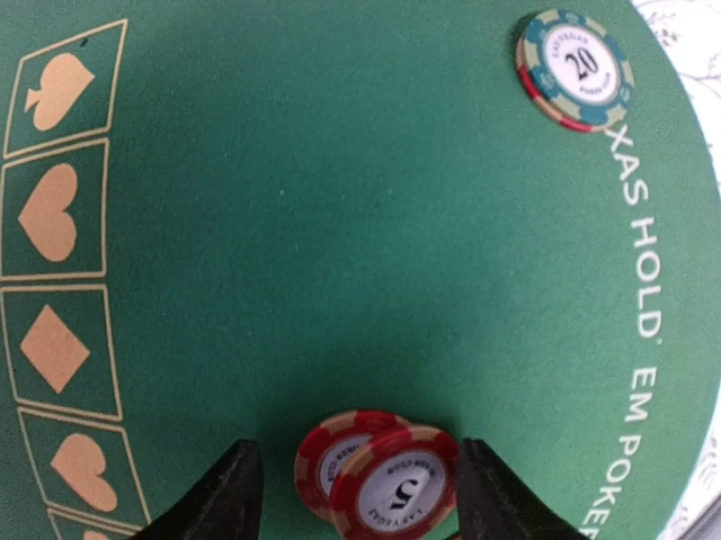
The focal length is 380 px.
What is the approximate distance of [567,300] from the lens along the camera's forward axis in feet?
0.32

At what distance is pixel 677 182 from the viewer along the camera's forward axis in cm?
9.8

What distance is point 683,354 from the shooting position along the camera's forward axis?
0.322 ft

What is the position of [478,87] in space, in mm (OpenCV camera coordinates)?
(34, -50, 97)

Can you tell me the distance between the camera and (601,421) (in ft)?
0.32

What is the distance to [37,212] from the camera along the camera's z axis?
0.10 m

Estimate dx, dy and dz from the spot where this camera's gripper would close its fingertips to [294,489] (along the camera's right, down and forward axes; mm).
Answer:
(-19, 14, 4)

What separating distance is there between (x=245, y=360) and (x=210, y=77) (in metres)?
0.08

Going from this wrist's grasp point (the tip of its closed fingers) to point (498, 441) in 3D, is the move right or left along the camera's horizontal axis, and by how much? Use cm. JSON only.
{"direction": "right", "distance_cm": 4.0}

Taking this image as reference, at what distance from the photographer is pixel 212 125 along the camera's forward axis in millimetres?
97

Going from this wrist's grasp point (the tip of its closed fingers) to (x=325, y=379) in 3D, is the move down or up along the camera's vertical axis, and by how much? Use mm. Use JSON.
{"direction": "up", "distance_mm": 22}

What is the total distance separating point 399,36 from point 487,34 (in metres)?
0.03

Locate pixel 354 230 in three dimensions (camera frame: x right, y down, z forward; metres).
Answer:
(-0.001, -0.009, 0.097)

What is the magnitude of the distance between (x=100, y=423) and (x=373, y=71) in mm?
136

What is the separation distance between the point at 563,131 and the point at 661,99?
0.166ft

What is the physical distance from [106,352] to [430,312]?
96 millimetres

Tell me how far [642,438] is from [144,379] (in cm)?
16.3

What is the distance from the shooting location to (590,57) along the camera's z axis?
91 mm

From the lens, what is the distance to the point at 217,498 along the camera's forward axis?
64 millimetres

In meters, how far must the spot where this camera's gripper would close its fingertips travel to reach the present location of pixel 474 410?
0.03

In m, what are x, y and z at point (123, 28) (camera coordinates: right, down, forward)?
(-0.080, -0.080, 0.097)

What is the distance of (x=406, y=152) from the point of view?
0.10m
